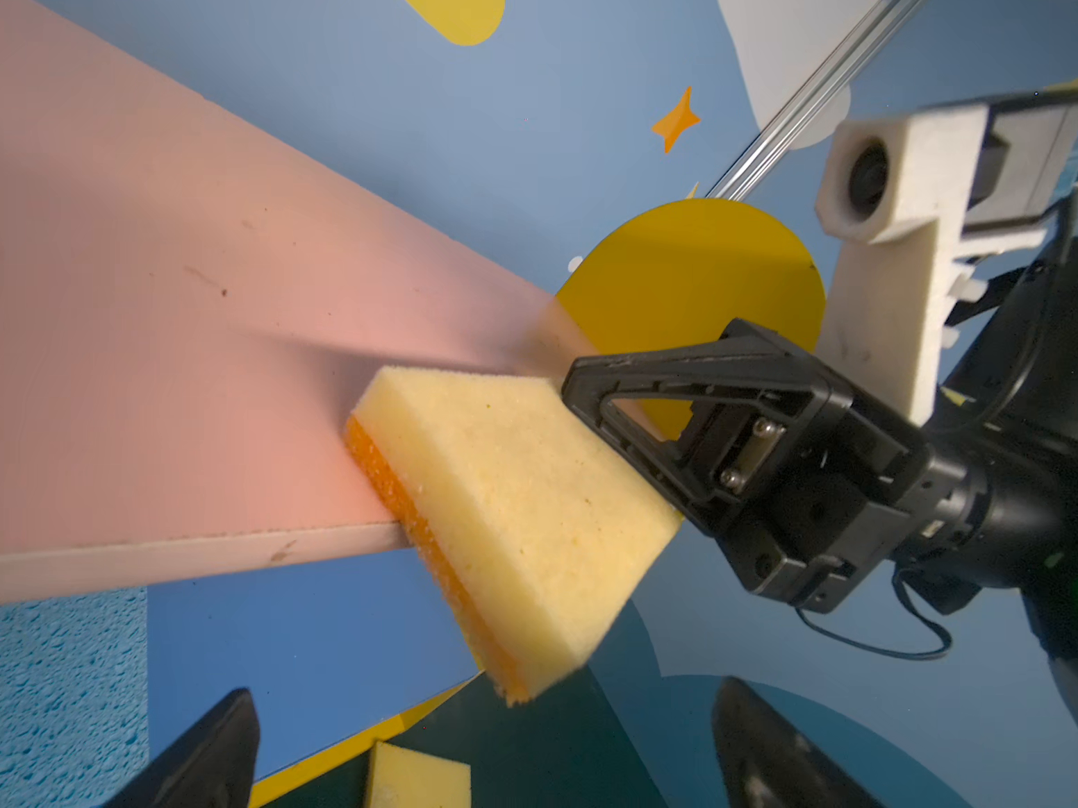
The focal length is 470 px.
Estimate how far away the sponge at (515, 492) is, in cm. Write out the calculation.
Actual span ~ 7.1 cm
Opposite edges: (437, 371), (606, 631)
Apparent span = sqrt((606 - 437)**2 + (631 - 371)**2) = 310 px
Distance from the camera = focal length * actual span / apparent span = 470 * 7.1 / 310 = 10.8 cm
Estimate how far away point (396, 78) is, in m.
0.396
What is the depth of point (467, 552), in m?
0.100
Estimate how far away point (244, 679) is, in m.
0.309
